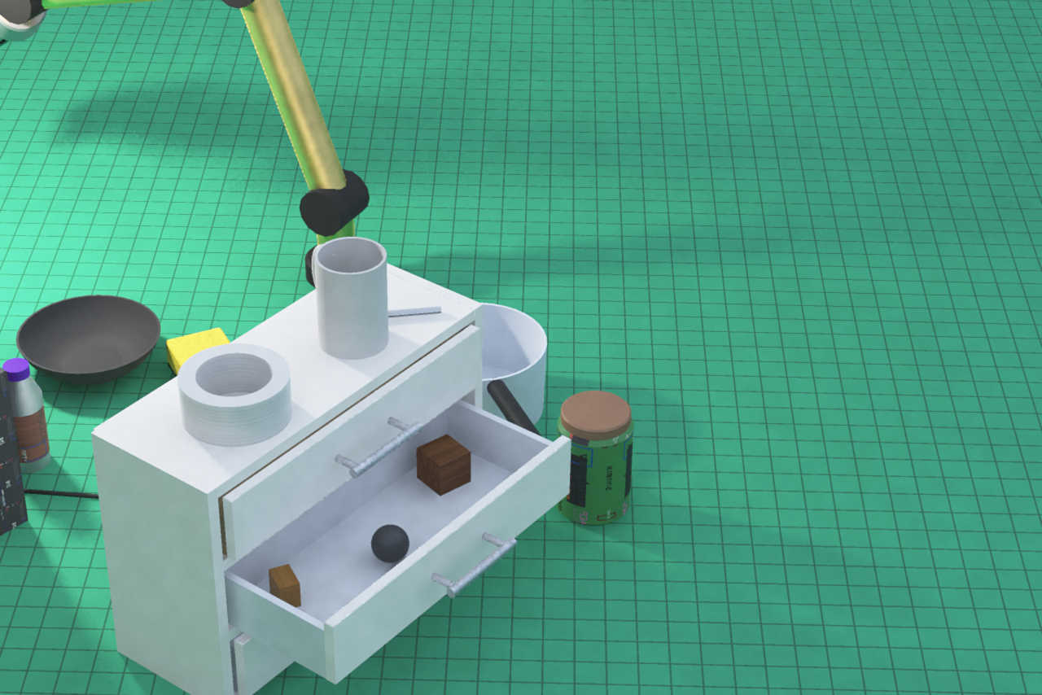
| sensor-to-jar at (597, 456) distance | 2.40 m. |
| which farther pixel (160, 554) vs the bowl at (89, 338) | The bowl at (89, 338). |
| measured distance pixel (611, 343) to the bowl at (89, 338) | 0.67 m. |
| pixel (320, 594) depth value | 2.19 m. |
